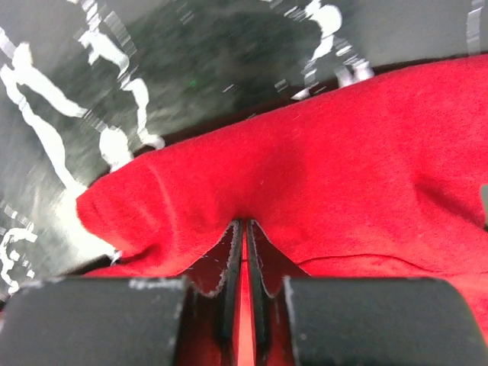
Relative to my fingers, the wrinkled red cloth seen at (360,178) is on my right.
